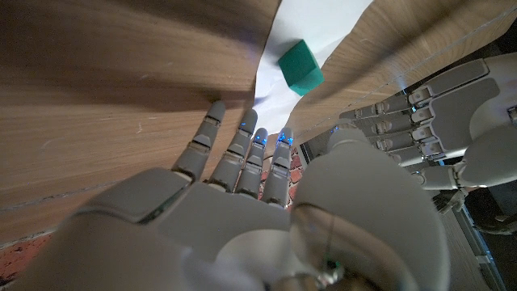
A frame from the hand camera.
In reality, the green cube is 2.6 centimetres wide.
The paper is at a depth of 12.3 centimetres.
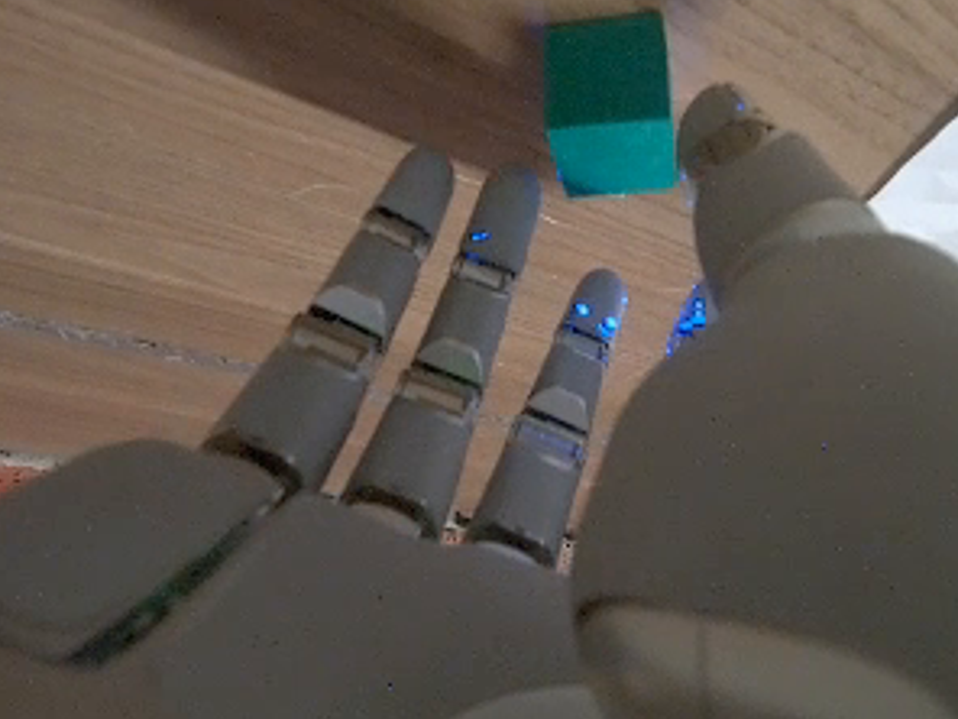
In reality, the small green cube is 2.6 centimetres wide.
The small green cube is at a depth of 15.0 centimetres.
